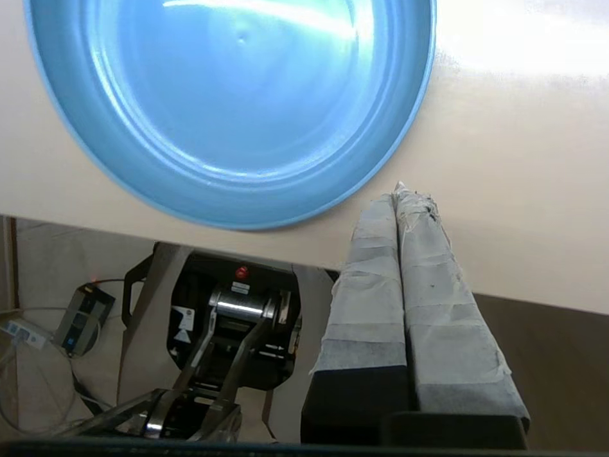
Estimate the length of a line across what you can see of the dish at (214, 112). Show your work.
Actual size ≈ 18.2 cm
Endpoints: (58, 112), (416, 112)
Size in pixels = 416 − 58 = 358 px
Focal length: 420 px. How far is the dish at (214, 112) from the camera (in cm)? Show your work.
Distance = focal length × actual size ÷ size in pixels = 420 × 18.2 ÷ 358 = 21.4 cm
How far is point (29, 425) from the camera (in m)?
1.43
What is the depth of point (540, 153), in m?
0.24
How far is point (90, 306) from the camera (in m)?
1.24
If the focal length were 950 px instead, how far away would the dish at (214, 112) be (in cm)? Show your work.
Distance = focal length × actual size ÷ size in pixels = 950 × 18.2 ÷ 358 = 48.3 cm
